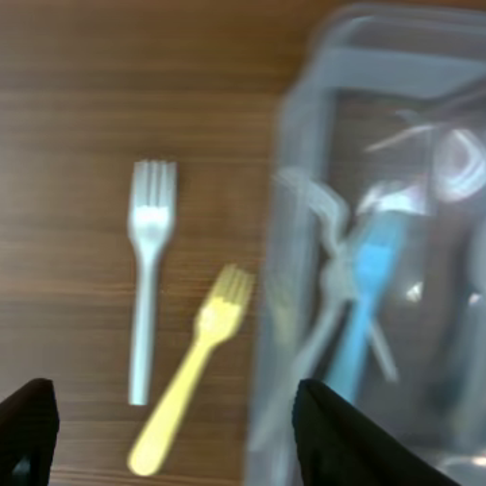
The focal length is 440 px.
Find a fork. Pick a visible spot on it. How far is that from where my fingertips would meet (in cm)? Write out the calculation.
Where the fingertips would meet: pixel (175, 399), depth ≈ 9.5 cm
Fork: pixel (154, 181), depth ≈ 29.3 cm
Ahead = object depth - fingertip depth = 29.3 - 9.5 = 19.8 cm
Right of the fingertips ≈ -1.6 cm
Down from the fingertips ≈ -7.6 cm
Straight-line distance = √(ahead² + right² + down²) = √(19.8² + (-1.6)² + (-7.6)²) = 21.3 cm
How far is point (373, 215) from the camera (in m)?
0.30
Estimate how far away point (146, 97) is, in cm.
29.1
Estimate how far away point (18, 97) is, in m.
0.29
